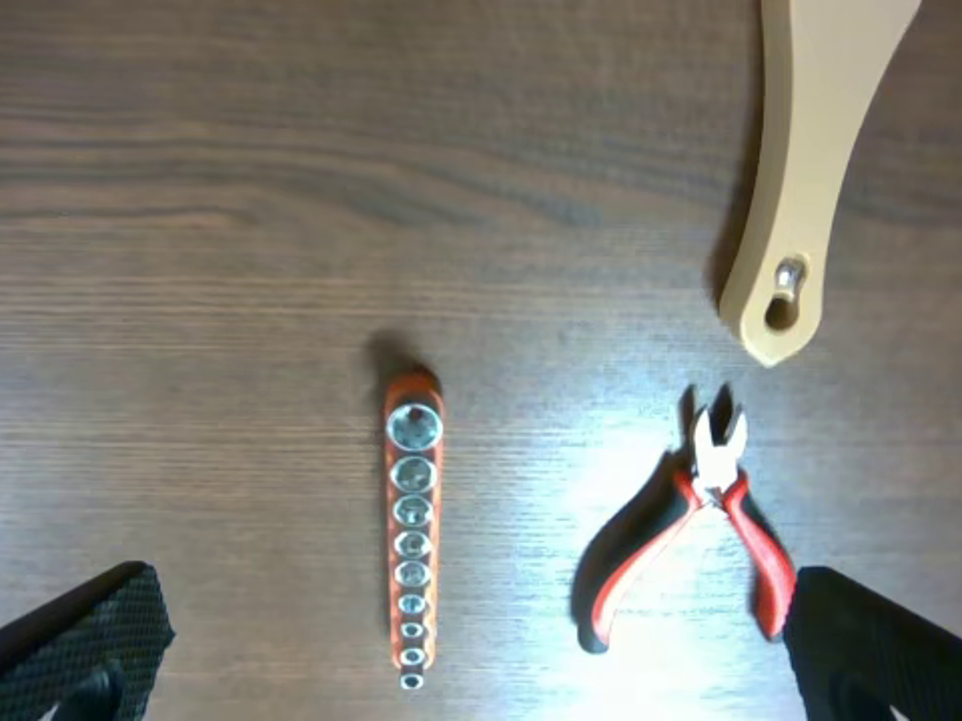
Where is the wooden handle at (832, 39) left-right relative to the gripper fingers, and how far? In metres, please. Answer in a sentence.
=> In the left-right direction, the wooden handle at (832, 39) is displaced from the claw by 0.091 metres right.
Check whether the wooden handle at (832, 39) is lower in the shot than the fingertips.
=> No.
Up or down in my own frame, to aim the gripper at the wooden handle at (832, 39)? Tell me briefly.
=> You'd move up.
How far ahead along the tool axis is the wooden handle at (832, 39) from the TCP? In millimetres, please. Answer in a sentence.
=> The forward offset of the wooden handle at (832, 39) from the gripper's fingertips along the gripper's axis is 109 millimetres.
